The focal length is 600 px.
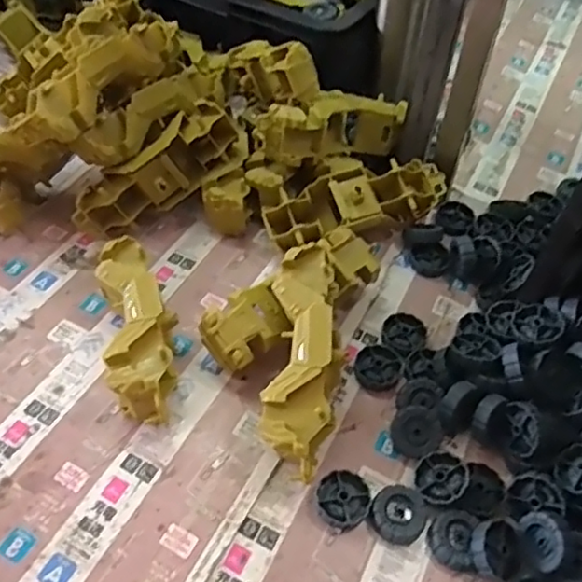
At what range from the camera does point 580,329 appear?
0.480 metres

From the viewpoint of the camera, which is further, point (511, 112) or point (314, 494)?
point (511, 112)

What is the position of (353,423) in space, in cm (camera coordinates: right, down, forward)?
(4.9, 10.5, 47.7)

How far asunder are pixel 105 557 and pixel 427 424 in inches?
9.70

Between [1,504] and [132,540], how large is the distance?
0.100 metres

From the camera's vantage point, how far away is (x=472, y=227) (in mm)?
604

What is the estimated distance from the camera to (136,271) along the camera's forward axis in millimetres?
502

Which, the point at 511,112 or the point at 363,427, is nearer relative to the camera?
the point at 363,427

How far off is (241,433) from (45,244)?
11.46 inches

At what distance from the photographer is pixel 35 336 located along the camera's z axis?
524 mm

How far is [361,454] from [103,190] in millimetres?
341

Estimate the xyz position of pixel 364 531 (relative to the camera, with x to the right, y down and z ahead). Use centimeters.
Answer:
(5.1, 16.8, 42.4)

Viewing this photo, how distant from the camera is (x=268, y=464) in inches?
17.76

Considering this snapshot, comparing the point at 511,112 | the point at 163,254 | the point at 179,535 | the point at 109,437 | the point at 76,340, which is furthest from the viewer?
the point at 511,112

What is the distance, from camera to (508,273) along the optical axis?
55.6 centimetres

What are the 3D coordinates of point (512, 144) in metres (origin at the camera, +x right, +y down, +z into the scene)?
(0.267, -0.177, 0.727)

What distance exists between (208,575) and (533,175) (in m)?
0.542

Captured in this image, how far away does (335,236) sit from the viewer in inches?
20.62

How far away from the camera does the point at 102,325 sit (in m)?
0.533

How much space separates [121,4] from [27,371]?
493 mm

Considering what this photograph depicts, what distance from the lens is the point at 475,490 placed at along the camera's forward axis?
1.450 ft

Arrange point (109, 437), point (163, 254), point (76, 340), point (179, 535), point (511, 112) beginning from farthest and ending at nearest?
point (511, 112) → point (163, 254) → point (76, 340) → point (109, 437) → point (179, 535)

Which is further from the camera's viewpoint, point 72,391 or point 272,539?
point 72,391
